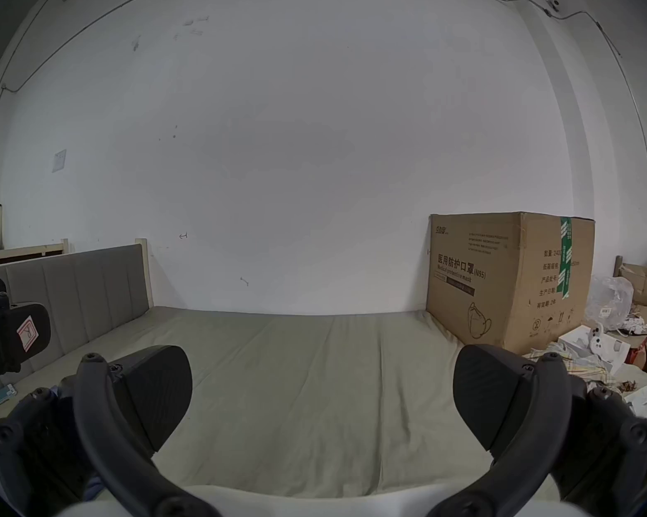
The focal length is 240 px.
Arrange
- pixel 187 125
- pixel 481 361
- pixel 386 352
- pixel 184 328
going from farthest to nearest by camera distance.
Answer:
pixel 187 125 > pixel 184 328 > pixel 386 352 > pixel 481 361

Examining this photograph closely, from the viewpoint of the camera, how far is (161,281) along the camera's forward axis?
1106 millimetres

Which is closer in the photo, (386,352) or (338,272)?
(386,352)

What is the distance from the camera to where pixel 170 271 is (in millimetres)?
1099

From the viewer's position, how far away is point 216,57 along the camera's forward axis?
909 millimetres

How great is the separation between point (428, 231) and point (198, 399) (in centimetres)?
114.9

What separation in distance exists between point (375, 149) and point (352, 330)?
82.9 cm

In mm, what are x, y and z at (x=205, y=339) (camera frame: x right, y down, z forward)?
(-456, 325, 818)

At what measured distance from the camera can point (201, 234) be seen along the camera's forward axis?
3.521 ft

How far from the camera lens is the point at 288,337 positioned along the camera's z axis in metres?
0.889

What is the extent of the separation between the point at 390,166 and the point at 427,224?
341mm

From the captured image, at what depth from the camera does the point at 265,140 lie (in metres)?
1.005

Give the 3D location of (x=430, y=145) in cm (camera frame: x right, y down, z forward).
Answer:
(53.7, -55.5, 100.8)

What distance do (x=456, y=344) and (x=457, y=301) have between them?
0.584 ft

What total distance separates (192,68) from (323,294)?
4.848 ft

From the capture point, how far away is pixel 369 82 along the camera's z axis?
0.949 meters

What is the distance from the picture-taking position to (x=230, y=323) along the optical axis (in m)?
1.001

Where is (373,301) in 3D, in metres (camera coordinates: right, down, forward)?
(0.248, 0.213, 1.143)

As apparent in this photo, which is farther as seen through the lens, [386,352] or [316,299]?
[316,299]

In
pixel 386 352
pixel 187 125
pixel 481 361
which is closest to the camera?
pixel 481 361

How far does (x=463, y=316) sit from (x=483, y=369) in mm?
904

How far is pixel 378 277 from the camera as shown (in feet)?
3.691

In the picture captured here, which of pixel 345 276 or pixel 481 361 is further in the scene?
pixel 345 276
